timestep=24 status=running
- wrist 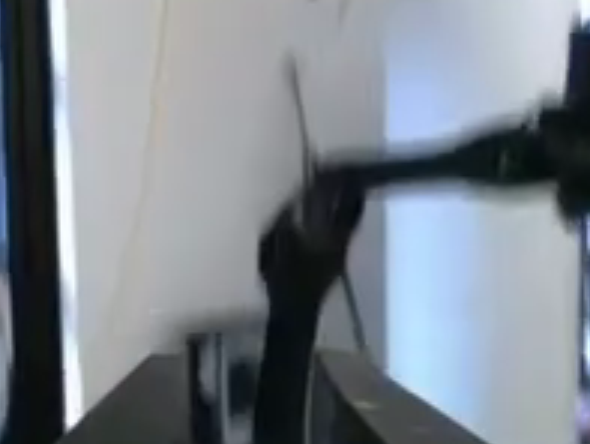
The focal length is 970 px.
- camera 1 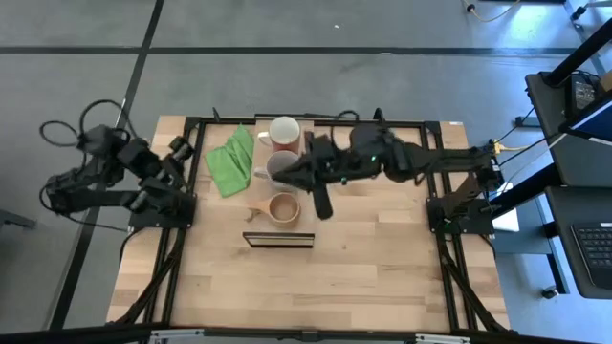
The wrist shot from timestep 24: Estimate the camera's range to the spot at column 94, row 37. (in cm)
Approx. 326 centimetres
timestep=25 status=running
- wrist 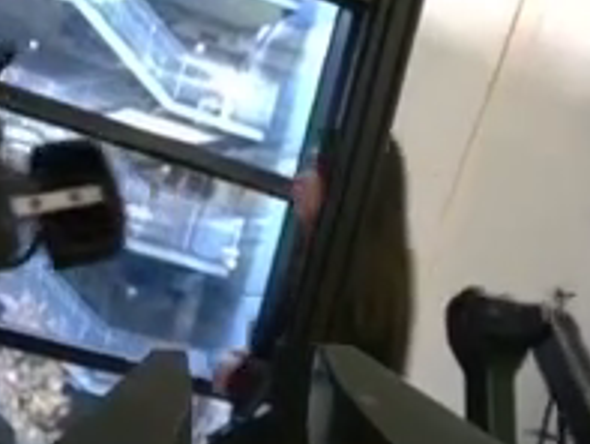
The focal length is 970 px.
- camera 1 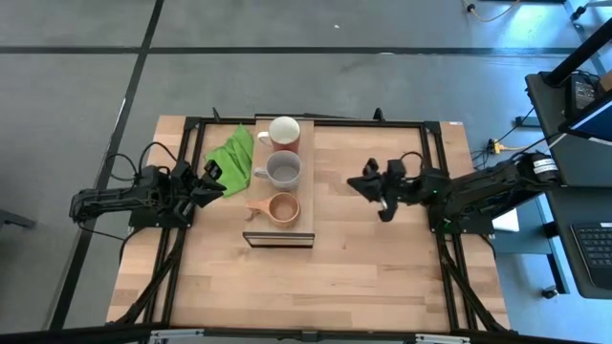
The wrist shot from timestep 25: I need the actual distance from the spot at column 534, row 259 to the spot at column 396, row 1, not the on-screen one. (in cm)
Approx. 284 centimetres
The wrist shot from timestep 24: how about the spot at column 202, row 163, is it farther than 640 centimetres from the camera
No
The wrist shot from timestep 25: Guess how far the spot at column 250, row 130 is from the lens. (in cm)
Approx. 363 centimetres
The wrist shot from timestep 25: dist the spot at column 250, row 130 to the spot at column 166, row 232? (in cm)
Approx. 49 centimetres
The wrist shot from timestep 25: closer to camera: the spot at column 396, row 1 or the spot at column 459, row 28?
The spot at column 396, row 1
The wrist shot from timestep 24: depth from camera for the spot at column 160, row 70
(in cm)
Approx. 341 centimetres
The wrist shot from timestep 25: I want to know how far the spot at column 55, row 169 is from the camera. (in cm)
Approx. 51 centimetres
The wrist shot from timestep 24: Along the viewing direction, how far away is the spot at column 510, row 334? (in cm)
Approx. 310 centimetres
